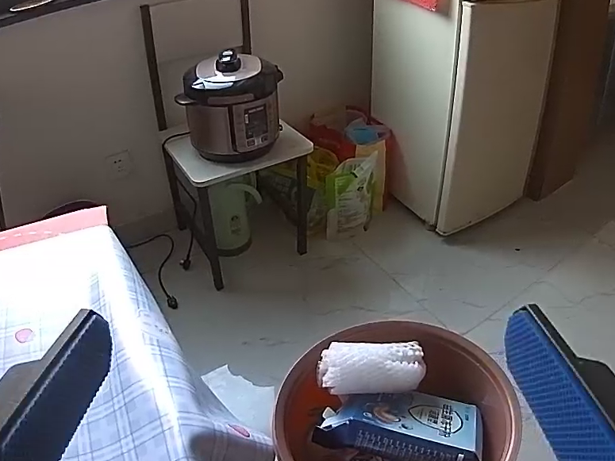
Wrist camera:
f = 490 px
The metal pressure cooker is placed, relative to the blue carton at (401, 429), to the left in this shot.
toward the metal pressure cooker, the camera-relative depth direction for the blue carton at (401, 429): farther
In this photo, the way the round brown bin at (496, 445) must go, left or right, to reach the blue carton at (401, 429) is left.
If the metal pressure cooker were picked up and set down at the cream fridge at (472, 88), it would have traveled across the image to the right.
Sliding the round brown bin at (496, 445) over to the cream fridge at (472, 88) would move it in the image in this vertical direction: up.
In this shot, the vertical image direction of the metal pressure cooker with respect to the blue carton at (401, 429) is up.
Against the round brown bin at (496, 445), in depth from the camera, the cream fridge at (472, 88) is farther.
